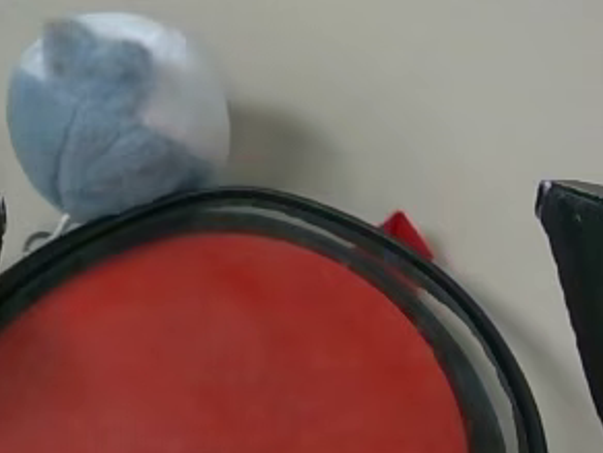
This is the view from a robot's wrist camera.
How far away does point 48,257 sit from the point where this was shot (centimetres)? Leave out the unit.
26.3

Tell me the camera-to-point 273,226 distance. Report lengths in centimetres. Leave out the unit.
27.2

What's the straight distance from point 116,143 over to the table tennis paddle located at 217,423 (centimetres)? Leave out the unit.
9.0

